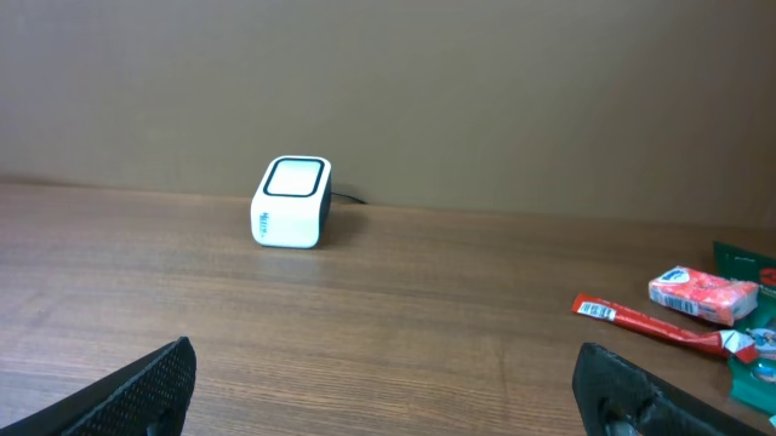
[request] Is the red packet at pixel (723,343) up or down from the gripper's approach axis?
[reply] The gripper should go down.
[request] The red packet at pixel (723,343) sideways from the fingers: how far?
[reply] My estimate is 29.4cm right.
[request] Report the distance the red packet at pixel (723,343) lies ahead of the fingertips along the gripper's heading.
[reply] Approximately 19.3cm.
